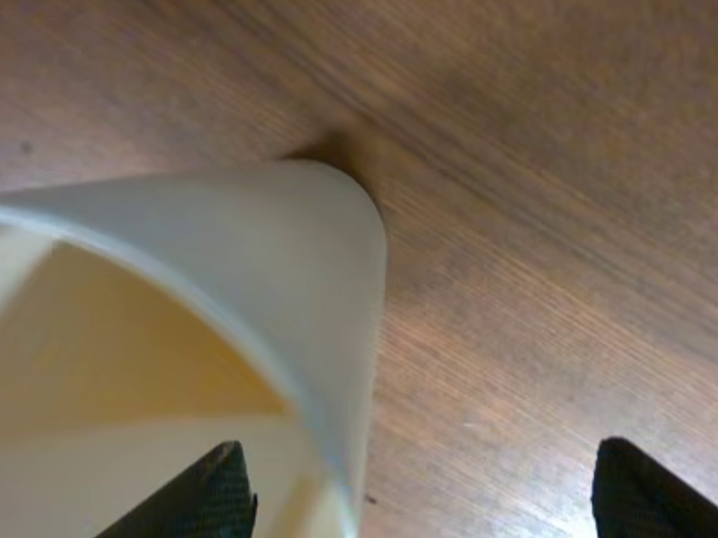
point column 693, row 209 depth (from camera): 8 inches
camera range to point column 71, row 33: 9 inches
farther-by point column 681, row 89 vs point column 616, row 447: 5 inches
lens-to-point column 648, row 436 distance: 10 inches
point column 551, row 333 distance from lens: 9 inches
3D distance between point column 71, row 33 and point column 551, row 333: 9 inches
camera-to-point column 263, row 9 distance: 9 inches
